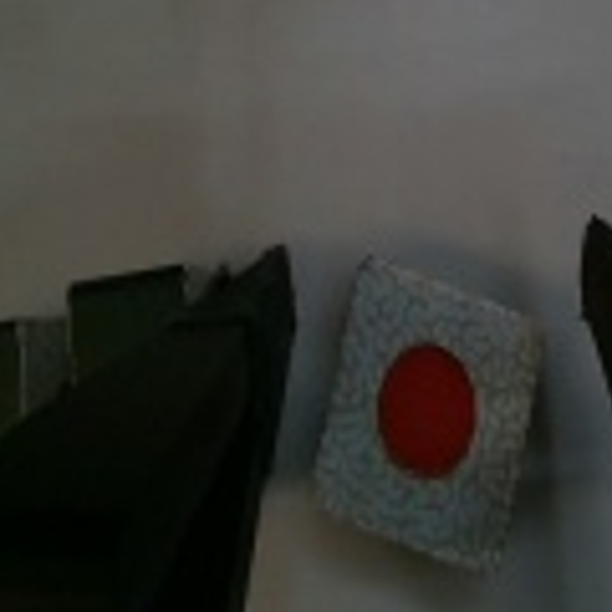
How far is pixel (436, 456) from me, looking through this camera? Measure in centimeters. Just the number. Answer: 15.6
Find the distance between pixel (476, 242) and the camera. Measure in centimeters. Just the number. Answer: 17.7
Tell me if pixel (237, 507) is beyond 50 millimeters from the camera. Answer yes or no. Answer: Yes.
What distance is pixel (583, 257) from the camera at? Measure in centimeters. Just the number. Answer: 14.0
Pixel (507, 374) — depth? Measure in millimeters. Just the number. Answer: 156
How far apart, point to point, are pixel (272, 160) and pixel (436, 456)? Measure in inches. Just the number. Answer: 2.4
